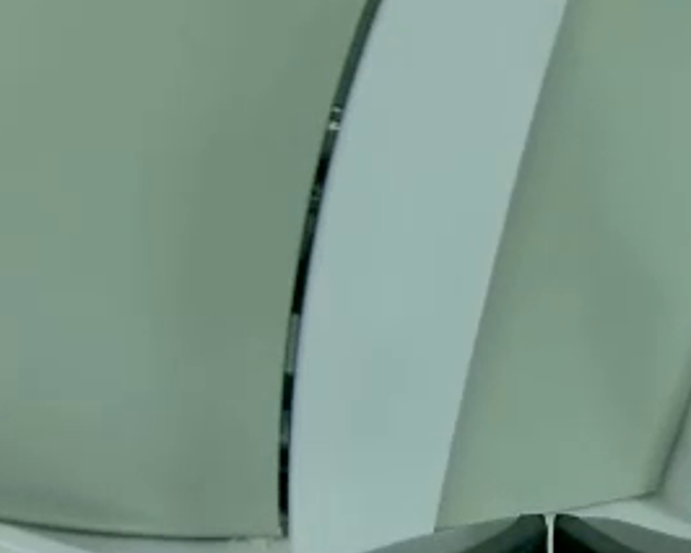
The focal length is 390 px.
<question>In this picture, how far from the camera is point [481, 167] in cm?</question>
<answer>44.5</answer>
<question>Is point [227, 71] nearer to the camera than point [507, 507], or the other way round?</question>
<answer>point [227, 71]</answer>
<question>Point [481, 167] to point [227, 71], how far in cm?</question>
<answer>38.5</answer>
<question>Estimate the camera's range to point [258, 250]. In cm, please.</question>
<answer>62.4</answer>
<question>Work out how far point [510, 19] is from the camera's viewpoint. In cm, please.</question>
<answer>41.4</answer>
<question>Tell me the distance from the viewpoint to point [531, 266]. In cm, please.</question>
<answer>65.4</answer>
<question>What's the camera depth reading for point [588, 79] in cm?</question>
<answer>60.0</answer>
<question>Point [258, 250] from point [588, 79], distance in cm?</question>
<answer>64.0</answer>
